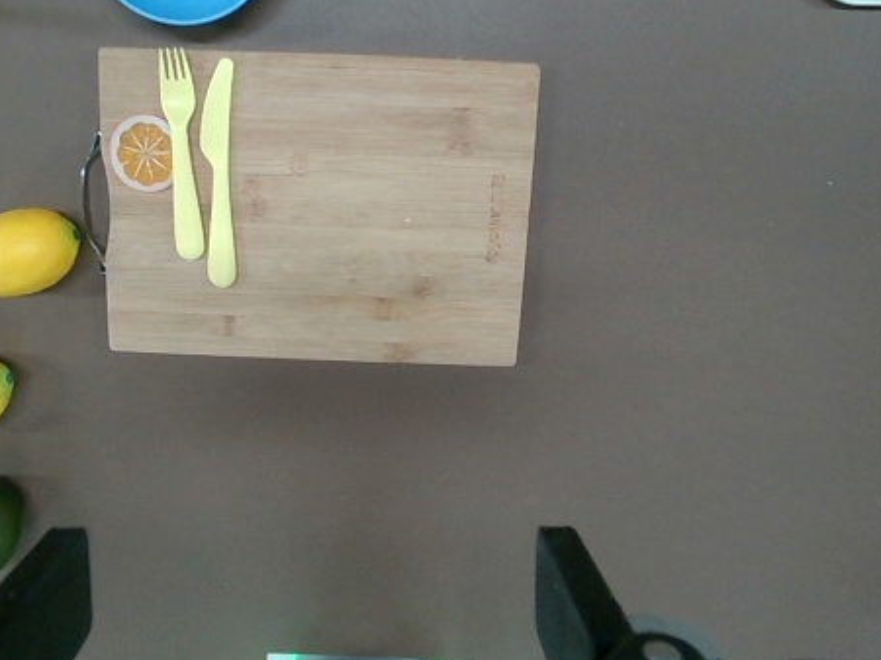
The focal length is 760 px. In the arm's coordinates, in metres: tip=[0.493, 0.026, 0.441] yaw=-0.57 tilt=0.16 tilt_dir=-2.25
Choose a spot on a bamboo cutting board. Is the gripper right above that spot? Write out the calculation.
Bamboo cutting board: at (380, 169)
Going straight down, the gripper lands at: (358, 198)
Error right in the image ~ 0.018 m
Error up in the image ~ 0.022 m
Image right, in the arm's axes = (cos(yaw), sin(yaw)) = (cos(-0.57), sin(-0.57)) = (0.842, -0.540)
Image up, in the arm's axes = (-sin(yaw), cos(yaw)) = (0.540, 0.842)
Move = error right * image right + error up * image up = 0.018 * (0.842, -0.540) + 0.022 * (0.540, 0.842) = (0.027, 0.009) m
Target = tip + move = (0.493, 0.026) + (0.027, 0.009) = (0.520, 0.035) m
Length of the move = sqrt(0.027**2 + 0.009**2) = 0.028 m
Lined up (within 0.02 m)? 0.028 >= 0.02, so no
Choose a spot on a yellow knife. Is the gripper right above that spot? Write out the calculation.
Yellow knife: at (214, 126)
Going straight down, the gripper lands at: (358, 198)
Error right in the image ~ -0.106 m
Error up in the image ~ 0.058 m
Image right, in the arm's axes = (cos(yaw), sin(yaw)) = (cos(-0.57), sin(-0.57)) = (0.842, -0.540)
Image up, in the arm's axes = (-sin(yaw), cos(yaw)) = (0.540, 0.842)
Move = error right * image right + error up * image up = -0.106 * (0.842, -0.540) + 0.058 * (0.540, 0.842) = (-0.058, 0.106) m
Target = tip + move = (0.493, 0.026) + (-0.058, 0.106) = (0.435, 0.132) m
Length of the move = sqrt((-0.058)**2 + 0.106**2) = 0.121 m
Lined up (within 0.02 m)? 0.121 >= 0.02, so no
